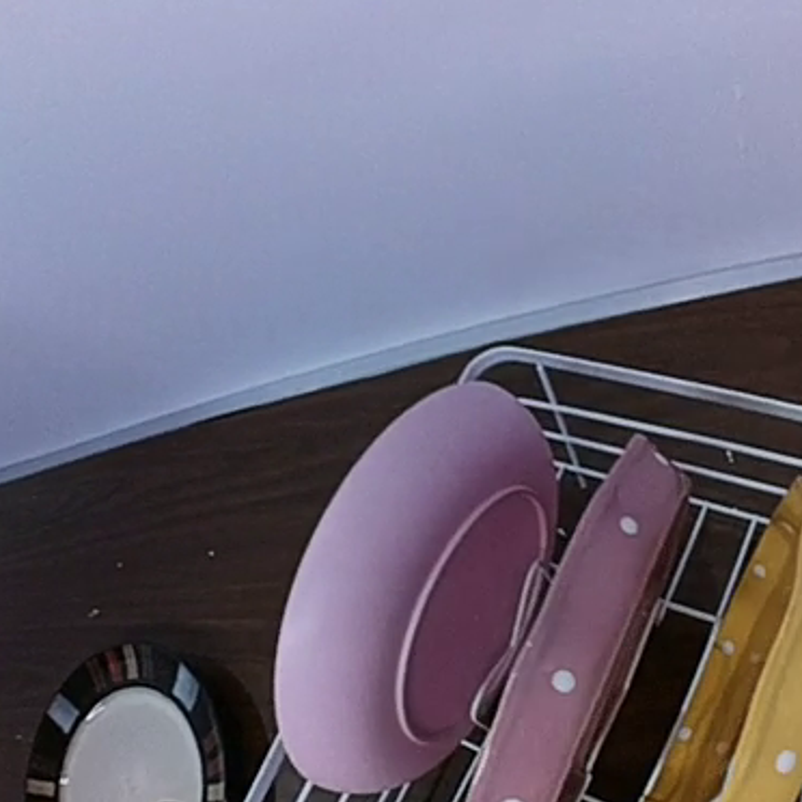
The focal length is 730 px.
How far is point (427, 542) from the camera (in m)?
0.259
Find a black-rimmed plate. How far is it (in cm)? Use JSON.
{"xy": [128, 742], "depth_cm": 46.8}
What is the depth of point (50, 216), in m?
0.453
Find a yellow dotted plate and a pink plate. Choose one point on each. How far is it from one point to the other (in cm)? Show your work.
Yellow dotted plate: pixel (755, 721), depth ~ 17.9 cm
Pink plate: pixel (434, 533), depth ~ 26.1 cm
Offset in the image plane ~ 10.1 cm
Depth offset = 26.1 - 17.9 = 8.2 cm
Total distance = sqrt(offset in the image plane**2 + depth offset**2) = sqrt(10.1**2 + 8.2**2) = 13.0 cm
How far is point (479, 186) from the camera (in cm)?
45.7
